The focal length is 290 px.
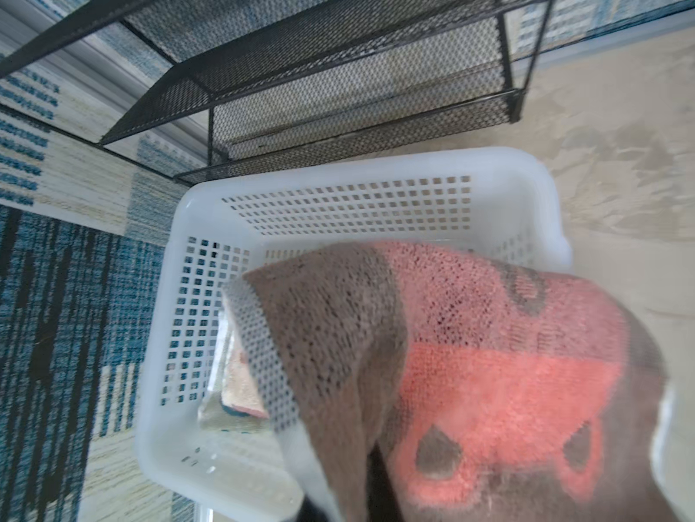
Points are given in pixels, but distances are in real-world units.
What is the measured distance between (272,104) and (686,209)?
0.43 metres

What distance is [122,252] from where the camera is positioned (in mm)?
358

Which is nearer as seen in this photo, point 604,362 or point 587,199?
point 604,362

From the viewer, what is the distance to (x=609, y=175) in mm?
259

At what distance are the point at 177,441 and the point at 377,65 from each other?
428 mm

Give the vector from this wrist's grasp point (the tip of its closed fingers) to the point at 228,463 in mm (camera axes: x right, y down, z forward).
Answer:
(-106, 120, 171)

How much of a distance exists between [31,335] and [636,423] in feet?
1.50

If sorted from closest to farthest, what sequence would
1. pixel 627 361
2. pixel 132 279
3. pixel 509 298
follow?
pixel 509 298 < pixel 627 361 < pixel 132 279

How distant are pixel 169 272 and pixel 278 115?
0.24 m

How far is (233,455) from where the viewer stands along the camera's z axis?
275mm

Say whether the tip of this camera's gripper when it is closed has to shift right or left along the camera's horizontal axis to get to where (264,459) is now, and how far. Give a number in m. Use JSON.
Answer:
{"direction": "left", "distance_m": 0.075}

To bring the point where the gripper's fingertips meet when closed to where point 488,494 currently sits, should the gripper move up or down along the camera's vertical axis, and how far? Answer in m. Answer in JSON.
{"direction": "down", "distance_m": 0.033}

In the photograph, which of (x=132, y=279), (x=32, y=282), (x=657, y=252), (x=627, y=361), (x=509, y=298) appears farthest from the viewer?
(x=132, y=279)

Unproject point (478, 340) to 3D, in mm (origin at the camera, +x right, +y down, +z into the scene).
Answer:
(50, 28, 112)

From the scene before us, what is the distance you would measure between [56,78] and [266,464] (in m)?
0.42

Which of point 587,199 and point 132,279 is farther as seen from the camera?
point 132,279

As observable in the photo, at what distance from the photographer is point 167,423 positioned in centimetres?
29.7

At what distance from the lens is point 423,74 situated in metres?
0.34

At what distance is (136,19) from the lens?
27.3cm

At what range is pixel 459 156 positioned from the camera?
20.8 cm

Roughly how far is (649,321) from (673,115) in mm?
169

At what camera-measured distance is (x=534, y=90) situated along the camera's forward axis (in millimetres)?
296

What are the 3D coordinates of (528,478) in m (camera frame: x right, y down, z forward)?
(0.073, 0.081, 0.119)

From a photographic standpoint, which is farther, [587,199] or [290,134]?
[290,134]

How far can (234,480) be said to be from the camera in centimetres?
25.1

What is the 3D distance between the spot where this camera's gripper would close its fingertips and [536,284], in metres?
0.09

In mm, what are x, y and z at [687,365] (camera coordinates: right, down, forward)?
(258, 74, 222)
